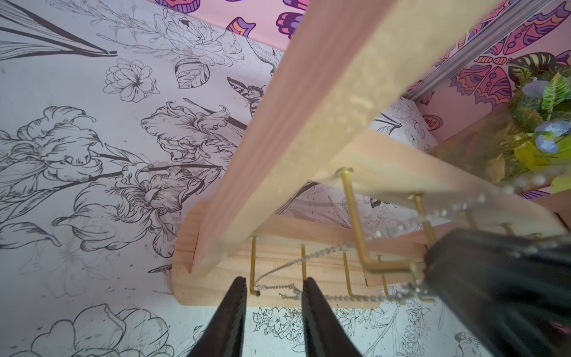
the pale wooden stand @ (361, 62) lateral offset: right: 1.4 cm
